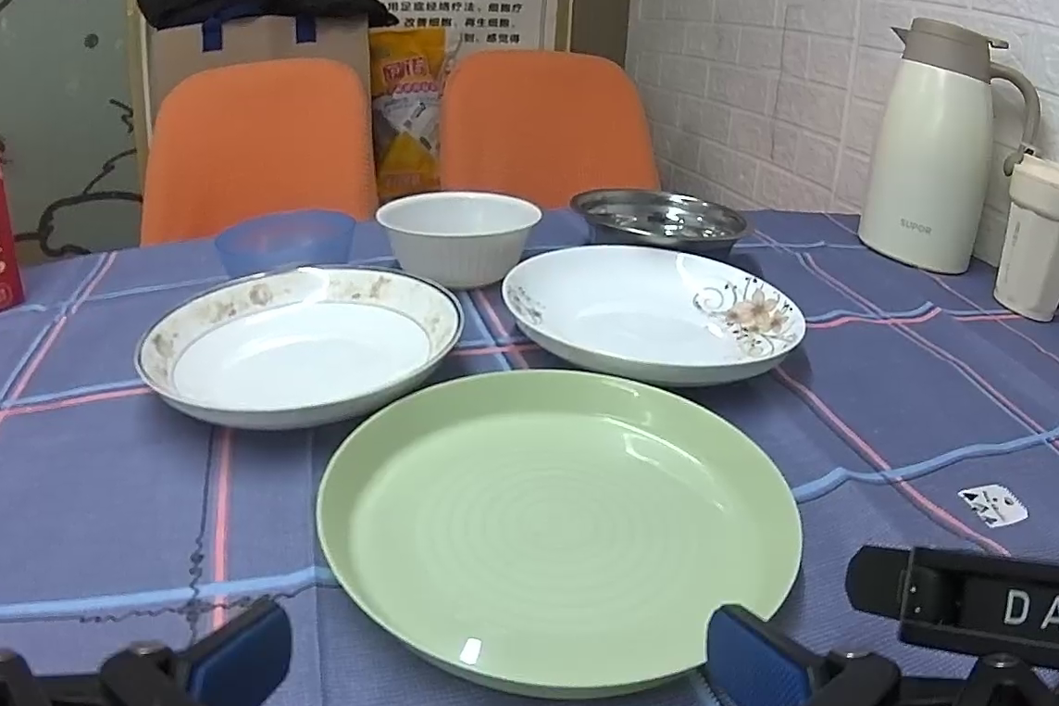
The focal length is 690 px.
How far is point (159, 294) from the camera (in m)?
0.451
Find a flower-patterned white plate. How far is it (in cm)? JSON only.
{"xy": [652, 315], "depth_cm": 42.8}
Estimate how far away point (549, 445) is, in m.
0.303
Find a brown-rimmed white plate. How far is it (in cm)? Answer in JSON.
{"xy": [300, 347], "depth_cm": 37.3}
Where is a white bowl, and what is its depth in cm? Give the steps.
Pixel: (459, 236)
Edge pixels: (388, 240), (527, 240)
Apparent size = 527 - 388 = 139 px
Real size ≈ 9.1 cm
Distance from the camera = focal length × real size / apparent size = 690 × 9.1 / 139 = 45.2 cm
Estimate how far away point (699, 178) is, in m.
1.174
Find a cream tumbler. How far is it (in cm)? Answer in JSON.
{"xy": [1040, 241], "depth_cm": 46.2}
